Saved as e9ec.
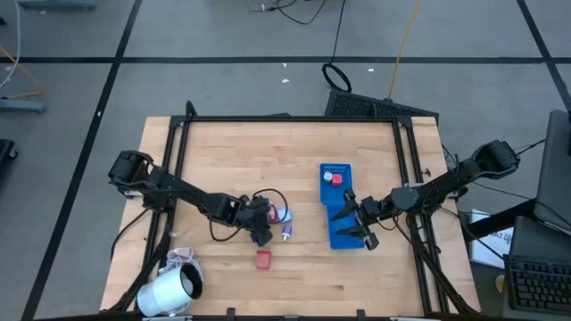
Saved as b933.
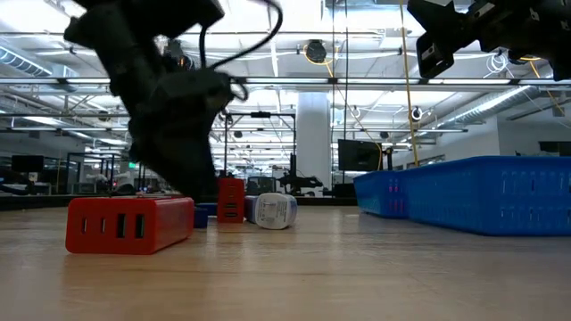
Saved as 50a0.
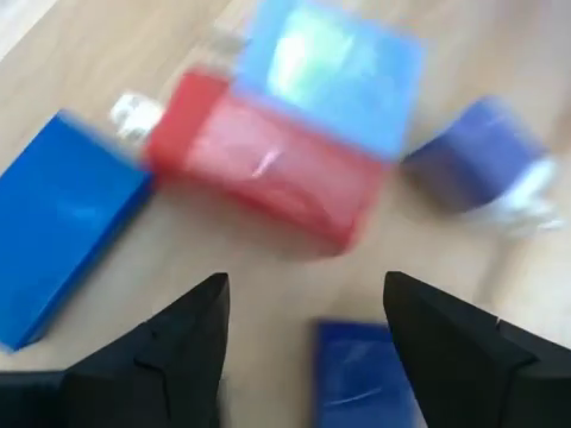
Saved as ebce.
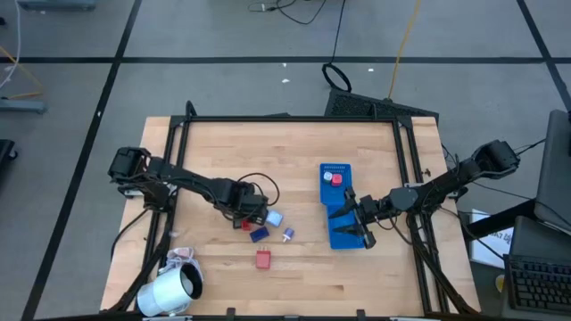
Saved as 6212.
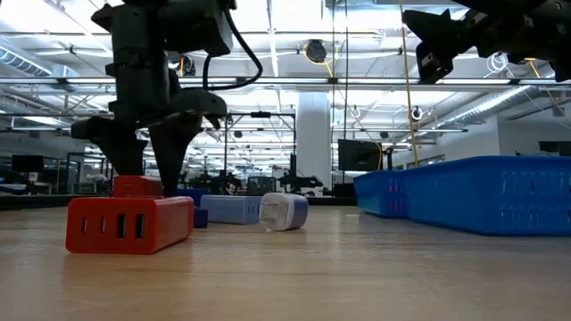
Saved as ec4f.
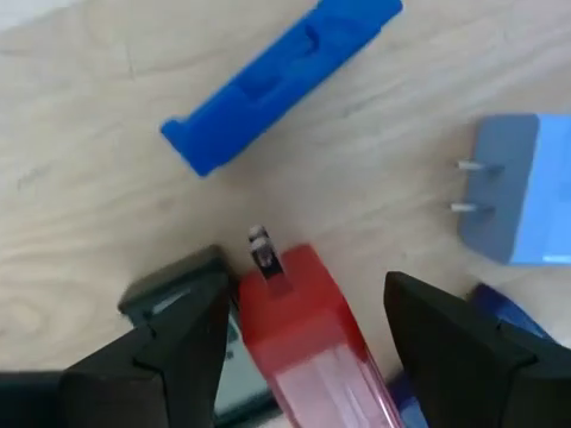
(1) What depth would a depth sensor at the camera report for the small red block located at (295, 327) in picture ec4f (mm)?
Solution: ~87 mm
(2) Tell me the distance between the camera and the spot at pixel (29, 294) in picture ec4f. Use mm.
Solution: ~126 mm
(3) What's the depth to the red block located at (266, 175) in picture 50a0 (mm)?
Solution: ~109 mm
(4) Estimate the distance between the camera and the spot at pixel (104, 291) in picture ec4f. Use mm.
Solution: ~130 mm
